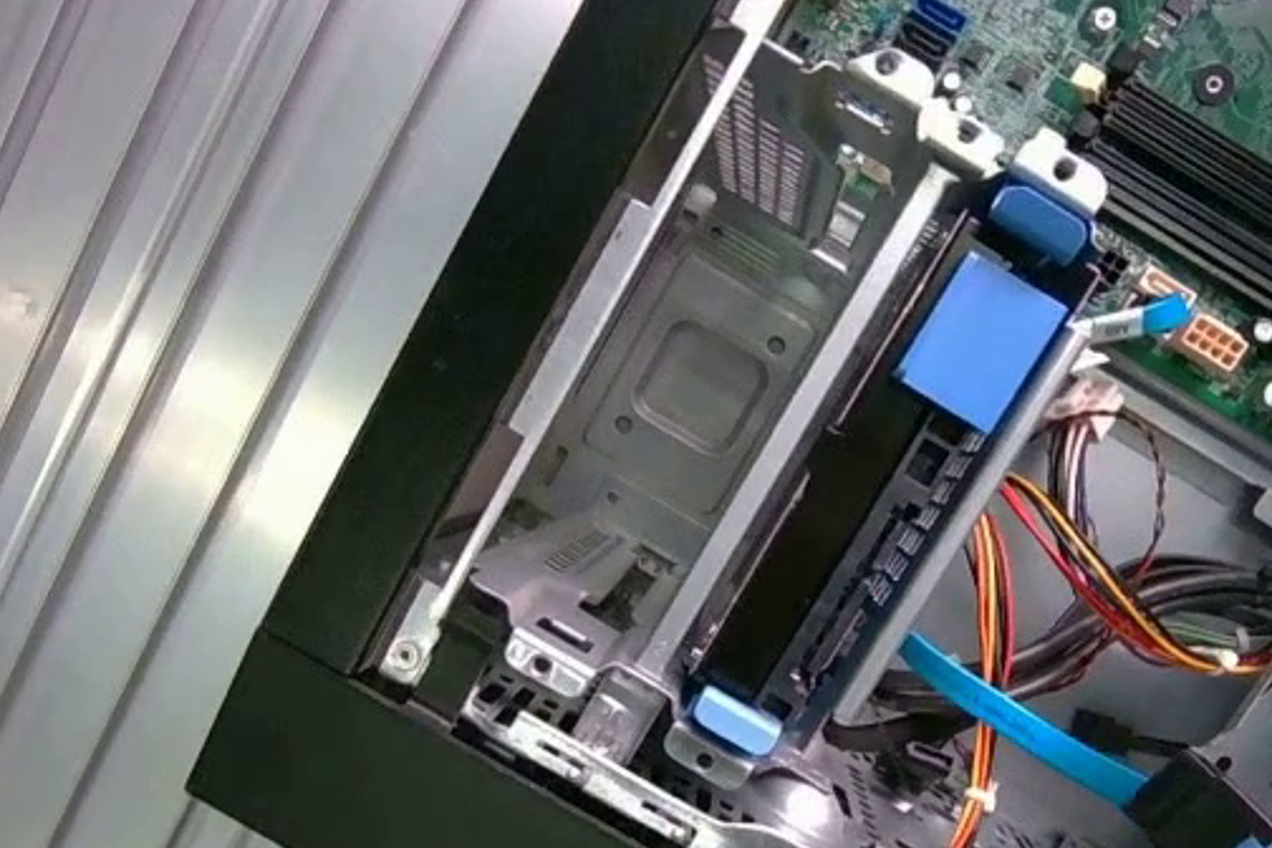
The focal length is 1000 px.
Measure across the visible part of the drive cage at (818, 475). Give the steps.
True span ≈ 13.8 cm
Edge pixels: (627, 822), (1001, 144)
Span in pixels = √((1001 − 627)² + (822 − 144)²) = 774 px
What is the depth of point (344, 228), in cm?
33.8
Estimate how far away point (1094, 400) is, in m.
0.312
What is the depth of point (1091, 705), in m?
0.345
